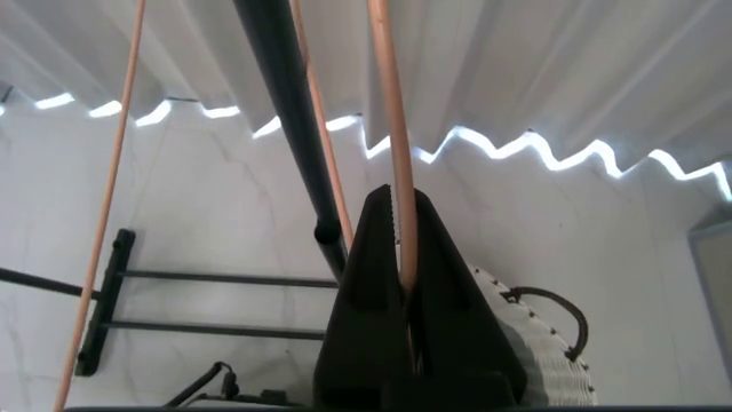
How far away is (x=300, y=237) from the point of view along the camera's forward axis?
112.6cm

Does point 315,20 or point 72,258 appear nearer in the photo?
point 315,20

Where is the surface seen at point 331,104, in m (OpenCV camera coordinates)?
(-0.104, -0.335, 1.213)

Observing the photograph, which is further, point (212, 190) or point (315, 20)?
point (212, 190)

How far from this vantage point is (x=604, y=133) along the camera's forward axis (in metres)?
1.074

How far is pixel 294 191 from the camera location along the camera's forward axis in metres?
1.178

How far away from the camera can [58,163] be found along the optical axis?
1.222 meters

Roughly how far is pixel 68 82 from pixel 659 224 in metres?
1.959

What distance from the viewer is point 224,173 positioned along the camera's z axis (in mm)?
1203

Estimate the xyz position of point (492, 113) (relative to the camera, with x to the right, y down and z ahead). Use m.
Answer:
(0.389, -0.280, 1.110)

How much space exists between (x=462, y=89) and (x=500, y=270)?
0.534 m

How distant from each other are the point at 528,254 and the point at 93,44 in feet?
4.611

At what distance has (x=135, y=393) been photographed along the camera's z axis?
974 mm

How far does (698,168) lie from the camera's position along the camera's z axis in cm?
112.7

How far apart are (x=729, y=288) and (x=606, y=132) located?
549 millimetres

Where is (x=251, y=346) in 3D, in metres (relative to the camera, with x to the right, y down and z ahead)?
(-0.308, 0.384, 1.017)

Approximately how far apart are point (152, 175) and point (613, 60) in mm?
1332

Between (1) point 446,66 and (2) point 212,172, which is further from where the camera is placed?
(2) point 212,172

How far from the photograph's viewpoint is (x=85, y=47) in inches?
40.69

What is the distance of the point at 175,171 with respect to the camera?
1206mm

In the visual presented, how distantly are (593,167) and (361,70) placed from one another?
81.8 centimetres
